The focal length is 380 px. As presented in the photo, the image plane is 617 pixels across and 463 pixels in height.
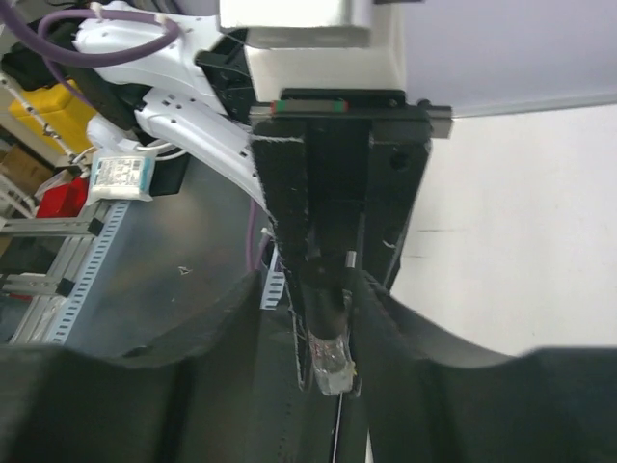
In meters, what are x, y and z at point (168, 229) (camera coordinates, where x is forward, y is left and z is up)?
(0.663, 0.250, 0.013)

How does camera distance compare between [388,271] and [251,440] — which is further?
[251,440]

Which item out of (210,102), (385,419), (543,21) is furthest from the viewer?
(543,21)

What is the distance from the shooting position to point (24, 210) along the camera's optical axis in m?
2.097

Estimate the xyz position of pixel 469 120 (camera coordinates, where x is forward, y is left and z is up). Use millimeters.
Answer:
(596, -254, 185)

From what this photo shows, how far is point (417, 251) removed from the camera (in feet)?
1.659

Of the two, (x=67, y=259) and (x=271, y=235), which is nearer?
(x=271, y=235)

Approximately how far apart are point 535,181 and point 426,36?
0.270 m

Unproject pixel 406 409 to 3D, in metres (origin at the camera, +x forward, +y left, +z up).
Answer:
(0.069, -0.018, -0.032)

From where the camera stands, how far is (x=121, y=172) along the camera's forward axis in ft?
2.228

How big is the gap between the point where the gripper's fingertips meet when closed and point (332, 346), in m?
0.028

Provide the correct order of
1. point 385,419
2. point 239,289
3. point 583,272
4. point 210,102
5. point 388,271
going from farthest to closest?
1. point 583,272
2. point 210,102
3. point 388,271
4. point 239,289
5. point 385,419

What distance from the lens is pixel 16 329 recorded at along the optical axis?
2.176 ft

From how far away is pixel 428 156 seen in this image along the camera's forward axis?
0.131m

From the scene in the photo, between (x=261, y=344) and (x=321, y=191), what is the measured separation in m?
0.371

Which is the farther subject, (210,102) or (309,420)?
(309,420)

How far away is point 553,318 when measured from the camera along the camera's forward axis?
41.6 centimetres

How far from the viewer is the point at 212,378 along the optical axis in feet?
0.263

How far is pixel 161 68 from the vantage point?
0.307 m

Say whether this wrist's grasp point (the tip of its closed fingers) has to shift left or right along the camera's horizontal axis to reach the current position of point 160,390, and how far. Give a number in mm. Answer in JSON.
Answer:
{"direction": "left", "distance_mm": 20}

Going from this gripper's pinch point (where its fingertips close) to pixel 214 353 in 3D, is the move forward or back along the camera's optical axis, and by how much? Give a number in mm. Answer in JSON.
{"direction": "back", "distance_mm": 68}

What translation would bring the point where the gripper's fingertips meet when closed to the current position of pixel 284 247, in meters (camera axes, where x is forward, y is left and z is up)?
(0.012, 0.009, 0.013)

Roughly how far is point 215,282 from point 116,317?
17.8cm

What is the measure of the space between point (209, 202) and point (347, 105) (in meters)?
0.556

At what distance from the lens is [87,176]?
84.39 inches

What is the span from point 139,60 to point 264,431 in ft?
1.343

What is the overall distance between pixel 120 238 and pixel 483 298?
0.609 meters
